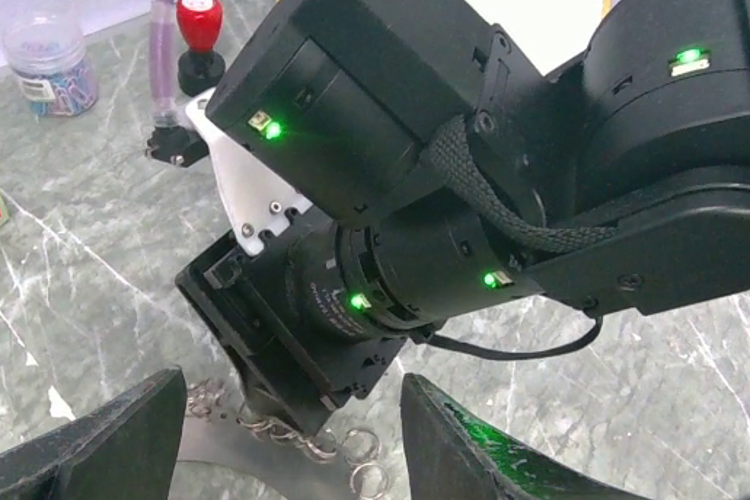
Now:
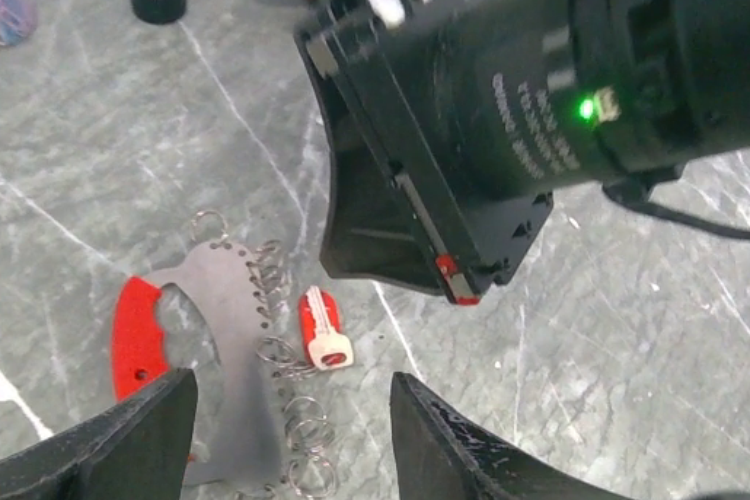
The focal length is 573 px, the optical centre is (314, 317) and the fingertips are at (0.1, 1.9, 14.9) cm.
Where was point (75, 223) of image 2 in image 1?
[124, 268]
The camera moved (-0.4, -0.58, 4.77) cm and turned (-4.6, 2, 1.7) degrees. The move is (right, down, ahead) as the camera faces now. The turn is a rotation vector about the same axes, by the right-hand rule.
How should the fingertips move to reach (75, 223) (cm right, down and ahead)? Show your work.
Same point in image 1: (124, 268)
Lens distortion: small, but the shift is too small to rely on once the turn is undone
Depth by eye ≈ 33.8 cm
Right of the camera ≈ -14.3 cm
Down from the camera ≈ -5.6 cm
Offset = (right, down, depth) − fingertips = (-14.3, -5.6, 33.8) − (0.1, 1.9, 14.9) = (-14.4, -7.5, 18.9) cm
Is that point where the fingertips would close? no
